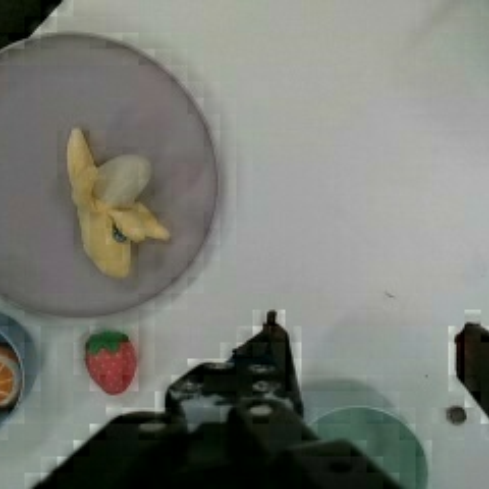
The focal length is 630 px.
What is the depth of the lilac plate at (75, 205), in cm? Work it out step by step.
Real size: about 23.5 cm
Endpoints: (75, 35), (75, 316)
Apparent size = 316 - 35 = 281 px
Depth = focal length * real size / apparent size = 630 * 23.5 / 281 = 52.7 cm
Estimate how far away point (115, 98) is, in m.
0.535
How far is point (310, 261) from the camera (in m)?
0.531
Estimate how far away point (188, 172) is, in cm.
53.3
